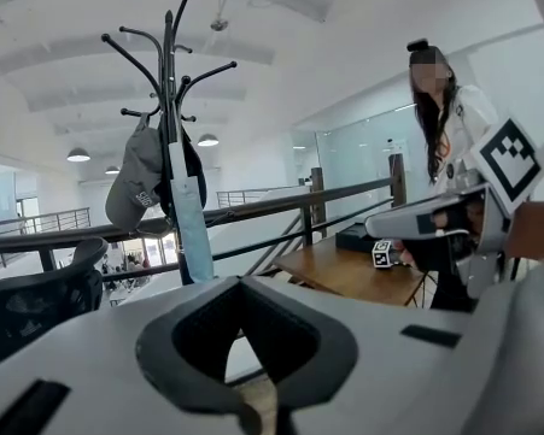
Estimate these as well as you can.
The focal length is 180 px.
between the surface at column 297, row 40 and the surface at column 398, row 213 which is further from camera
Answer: surface at column 297, row 40
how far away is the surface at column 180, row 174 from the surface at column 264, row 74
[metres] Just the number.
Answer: 4.196
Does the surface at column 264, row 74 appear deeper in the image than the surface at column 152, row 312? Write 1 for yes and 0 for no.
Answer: 1
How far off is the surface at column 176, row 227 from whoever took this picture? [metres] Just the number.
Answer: 0.415
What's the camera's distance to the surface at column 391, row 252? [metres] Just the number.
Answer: 0.697
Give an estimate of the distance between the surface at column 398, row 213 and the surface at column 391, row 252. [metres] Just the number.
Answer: 0.646
